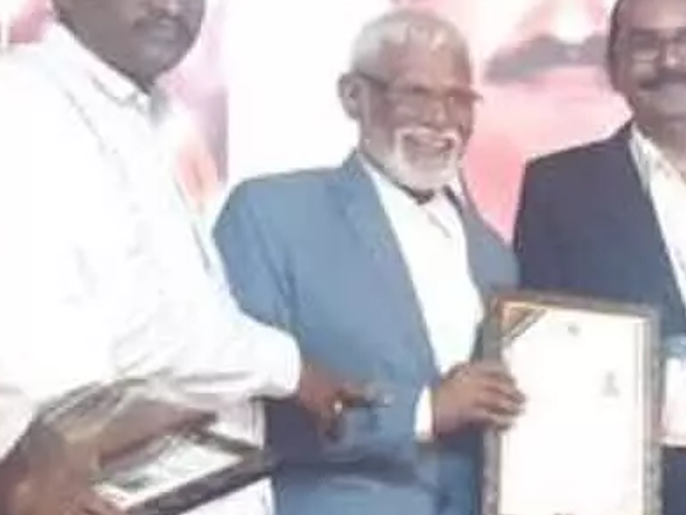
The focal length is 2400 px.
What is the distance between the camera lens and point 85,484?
2.03 meters

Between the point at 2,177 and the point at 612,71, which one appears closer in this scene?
the point at 2,177

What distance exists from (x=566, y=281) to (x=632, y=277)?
11 cm

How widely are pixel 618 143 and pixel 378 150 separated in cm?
40

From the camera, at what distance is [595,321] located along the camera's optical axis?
11.8 ft

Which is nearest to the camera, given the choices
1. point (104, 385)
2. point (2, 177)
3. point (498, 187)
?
point (104, 385)

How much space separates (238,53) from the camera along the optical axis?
439cm

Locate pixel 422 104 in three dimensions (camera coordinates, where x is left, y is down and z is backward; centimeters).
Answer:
(-12, -23, -368)

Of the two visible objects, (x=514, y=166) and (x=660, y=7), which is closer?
(x=660, y=7)

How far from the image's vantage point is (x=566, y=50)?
4.46m

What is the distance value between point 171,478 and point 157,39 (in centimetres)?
130

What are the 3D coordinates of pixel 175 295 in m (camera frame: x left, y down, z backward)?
(0.22, 0.05, -3.16)

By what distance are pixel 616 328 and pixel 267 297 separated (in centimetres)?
53

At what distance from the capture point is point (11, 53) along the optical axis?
10.7ft

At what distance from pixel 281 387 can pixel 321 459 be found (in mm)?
274

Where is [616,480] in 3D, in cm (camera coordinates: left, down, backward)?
(-41, 33, -355)

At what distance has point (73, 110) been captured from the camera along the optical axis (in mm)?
3171

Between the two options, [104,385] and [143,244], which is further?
[143,244]

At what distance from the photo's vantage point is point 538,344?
358 centimetres

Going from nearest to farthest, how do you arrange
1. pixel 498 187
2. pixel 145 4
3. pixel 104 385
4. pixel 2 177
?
pixel 104 385
pixel 2 177
pixel 145 4
pixel 498 187

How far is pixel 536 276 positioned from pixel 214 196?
0.79 m

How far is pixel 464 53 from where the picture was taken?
3.79 metres

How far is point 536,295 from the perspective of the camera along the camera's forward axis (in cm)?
359
